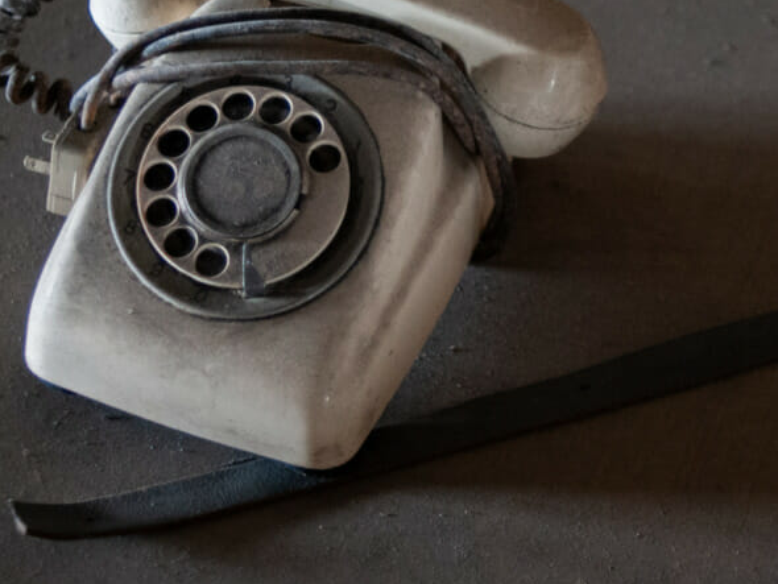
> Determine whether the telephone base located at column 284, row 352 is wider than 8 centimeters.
Yes
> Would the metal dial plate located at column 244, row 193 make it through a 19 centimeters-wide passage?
Yes
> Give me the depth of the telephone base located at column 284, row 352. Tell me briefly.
I'd estimate 87.2 centimeters.
